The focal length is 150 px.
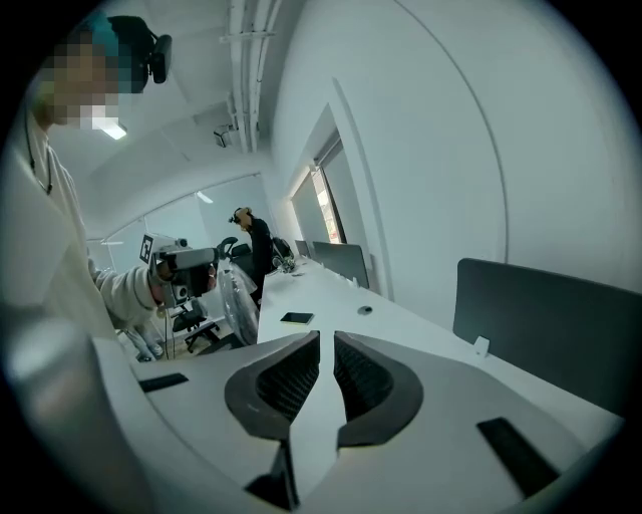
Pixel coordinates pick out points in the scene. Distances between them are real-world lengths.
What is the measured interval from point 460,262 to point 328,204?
129.9 centimetres

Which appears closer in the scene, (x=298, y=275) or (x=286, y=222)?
(x=298, y=275)

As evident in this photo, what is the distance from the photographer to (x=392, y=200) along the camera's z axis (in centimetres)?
54.6

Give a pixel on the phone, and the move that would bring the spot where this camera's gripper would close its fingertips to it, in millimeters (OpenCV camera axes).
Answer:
(296, 318), offset (-123, 238, 583)

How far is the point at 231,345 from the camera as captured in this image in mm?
779

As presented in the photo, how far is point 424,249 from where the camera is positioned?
0.484 meters

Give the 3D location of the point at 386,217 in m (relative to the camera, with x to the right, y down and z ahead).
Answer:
(0.270, -0.175, 0.609)

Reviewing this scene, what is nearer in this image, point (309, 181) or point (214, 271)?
point (214, 271)

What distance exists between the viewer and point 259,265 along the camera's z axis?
1.727 meters

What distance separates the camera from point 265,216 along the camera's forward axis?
2.445 metres

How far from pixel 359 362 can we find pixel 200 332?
1528 millimetres

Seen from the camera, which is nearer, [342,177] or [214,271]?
[214,271]

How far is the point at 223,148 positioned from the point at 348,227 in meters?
2.599

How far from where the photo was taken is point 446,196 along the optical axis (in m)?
0.350

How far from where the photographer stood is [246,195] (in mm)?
2266

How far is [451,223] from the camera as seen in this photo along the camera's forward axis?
36.4cm

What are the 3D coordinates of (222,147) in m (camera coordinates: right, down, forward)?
(-1.733, -1.898, 1.953)

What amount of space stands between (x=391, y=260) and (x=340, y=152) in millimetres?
889
